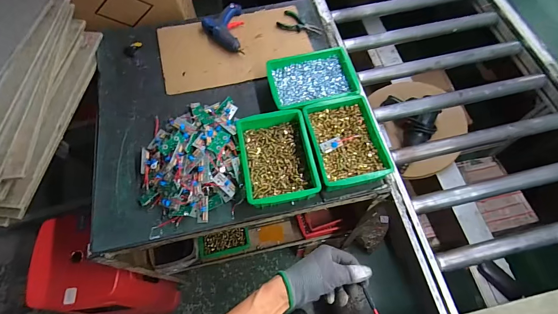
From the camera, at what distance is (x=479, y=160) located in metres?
1.276

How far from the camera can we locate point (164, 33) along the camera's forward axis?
1015mm

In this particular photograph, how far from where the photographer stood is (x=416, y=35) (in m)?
1.073

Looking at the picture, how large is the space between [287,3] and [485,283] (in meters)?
1.108

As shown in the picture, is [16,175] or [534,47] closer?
[16,175]

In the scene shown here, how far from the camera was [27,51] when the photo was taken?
0.807 metres

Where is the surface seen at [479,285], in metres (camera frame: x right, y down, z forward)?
(0.609, 0.389, 0.918)

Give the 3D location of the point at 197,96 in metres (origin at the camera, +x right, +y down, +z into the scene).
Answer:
(-0.251, -0.187, 0.930)

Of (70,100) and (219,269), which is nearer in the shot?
(70,100)

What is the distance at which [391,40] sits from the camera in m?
1.085

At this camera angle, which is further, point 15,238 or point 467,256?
point 15,238

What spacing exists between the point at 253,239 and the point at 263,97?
0.529 m

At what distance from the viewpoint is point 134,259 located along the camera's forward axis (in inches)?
34.91

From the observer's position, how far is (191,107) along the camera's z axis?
0.895m

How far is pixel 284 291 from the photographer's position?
0.434 meters

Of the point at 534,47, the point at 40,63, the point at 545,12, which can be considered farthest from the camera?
the point at 545,12

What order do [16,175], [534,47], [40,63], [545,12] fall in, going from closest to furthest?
1. [16,175]
2. [40,63]
3. [534,47]
4. [545,12]

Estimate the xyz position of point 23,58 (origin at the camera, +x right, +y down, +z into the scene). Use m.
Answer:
(-0.675, -0.259, 0.799)

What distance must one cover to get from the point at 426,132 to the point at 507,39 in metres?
0.455

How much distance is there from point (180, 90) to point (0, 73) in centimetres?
43.8

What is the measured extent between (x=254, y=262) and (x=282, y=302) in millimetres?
1055

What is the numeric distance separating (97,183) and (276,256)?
875 millimetres

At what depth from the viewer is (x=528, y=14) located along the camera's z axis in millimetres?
1145
